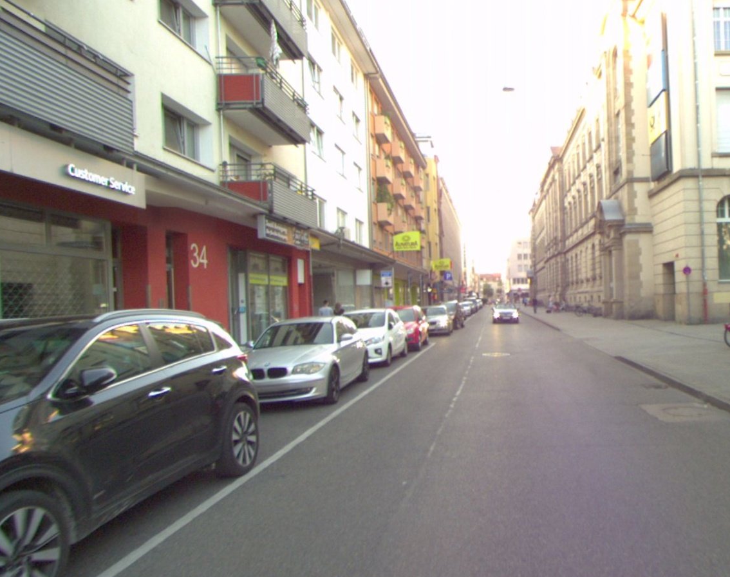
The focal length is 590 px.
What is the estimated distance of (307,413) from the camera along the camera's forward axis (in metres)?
9.98

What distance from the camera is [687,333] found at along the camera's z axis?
20829 mm

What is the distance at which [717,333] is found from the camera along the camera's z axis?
19997 millimetres

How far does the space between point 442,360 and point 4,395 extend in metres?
12.0

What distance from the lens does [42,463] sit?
386cm

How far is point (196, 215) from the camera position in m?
13.2

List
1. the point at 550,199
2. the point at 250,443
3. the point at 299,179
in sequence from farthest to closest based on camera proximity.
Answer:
the point at 550,199
the point at 299,179
the point at 250,443

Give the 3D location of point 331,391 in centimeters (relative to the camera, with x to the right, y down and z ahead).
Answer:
(-40, 166, 979)

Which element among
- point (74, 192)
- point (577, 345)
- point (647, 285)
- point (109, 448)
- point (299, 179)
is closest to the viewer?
point (109, 448)

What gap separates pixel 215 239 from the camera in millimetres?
16847

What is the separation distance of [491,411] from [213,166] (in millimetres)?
11142

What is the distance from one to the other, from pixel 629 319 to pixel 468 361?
18825 millimetres

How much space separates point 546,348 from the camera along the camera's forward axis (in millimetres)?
18585

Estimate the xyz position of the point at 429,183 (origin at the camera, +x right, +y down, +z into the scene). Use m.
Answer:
(7.50, -11.22, 63.70)

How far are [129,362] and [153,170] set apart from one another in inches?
289

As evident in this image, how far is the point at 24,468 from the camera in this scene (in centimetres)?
373

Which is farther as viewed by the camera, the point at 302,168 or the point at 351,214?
the point at 351,214

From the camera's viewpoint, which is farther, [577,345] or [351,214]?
[351,214]

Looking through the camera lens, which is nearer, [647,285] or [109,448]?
[109,448]

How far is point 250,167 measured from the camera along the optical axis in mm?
20039

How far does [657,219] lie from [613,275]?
433cm

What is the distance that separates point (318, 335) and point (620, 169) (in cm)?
2745

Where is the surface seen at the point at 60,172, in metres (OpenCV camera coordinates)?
(-4.02, -1.61, 9.68)
